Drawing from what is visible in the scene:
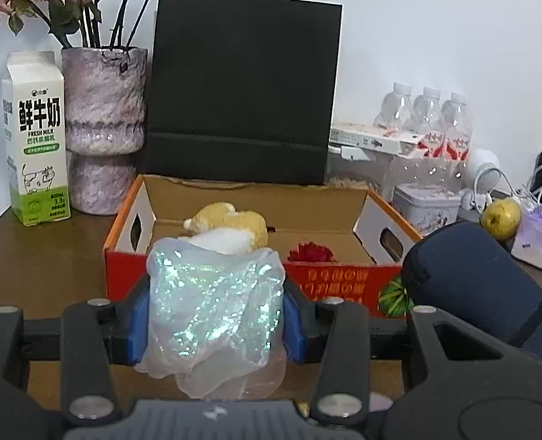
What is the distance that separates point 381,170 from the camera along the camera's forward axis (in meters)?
0.632

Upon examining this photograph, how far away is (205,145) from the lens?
570 mm

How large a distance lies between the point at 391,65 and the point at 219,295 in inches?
26.02

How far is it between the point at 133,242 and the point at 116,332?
35.6 cm

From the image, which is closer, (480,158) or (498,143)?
(480,158)

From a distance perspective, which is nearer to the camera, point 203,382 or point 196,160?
point 203,382

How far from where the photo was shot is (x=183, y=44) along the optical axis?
1.702ft

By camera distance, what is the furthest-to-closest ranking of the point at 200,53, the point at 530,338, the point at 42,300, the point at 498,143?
the point at 498,143, the point at 200,53, the point at 42,300, the point at 530,338

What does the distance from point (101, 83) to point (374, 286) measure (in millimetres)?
412

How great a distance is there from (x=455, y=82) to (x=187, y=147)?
20.07 inches

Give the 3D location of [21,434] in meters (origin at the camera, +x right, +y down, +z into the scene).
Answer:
(-0.035, 0.033, 0.048)

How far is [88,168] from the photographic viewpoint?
0.555 meters

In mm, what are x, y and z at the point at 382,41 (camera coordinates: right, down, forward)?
(197, -298, 663)

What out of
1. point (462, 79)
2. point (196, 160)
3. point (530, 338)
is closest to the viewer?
point (530, 338)

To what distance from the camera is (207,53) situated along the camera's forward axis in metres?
0.527

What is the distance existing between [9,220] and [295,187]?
0.410 meters

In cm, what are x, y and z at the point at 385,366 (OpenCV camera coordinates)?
(10.4, 13.0, 35.3)

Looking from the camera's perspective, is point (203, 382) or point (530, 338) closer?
point (203, 382)

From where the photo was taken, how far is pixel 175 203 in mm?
570

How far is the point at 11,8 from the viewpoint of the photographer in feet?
1.317

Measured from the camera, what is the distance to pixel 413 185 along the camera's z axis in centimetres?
69.2

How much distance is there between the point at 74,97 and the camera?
503 mm

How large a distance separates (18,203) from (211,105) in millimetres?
300
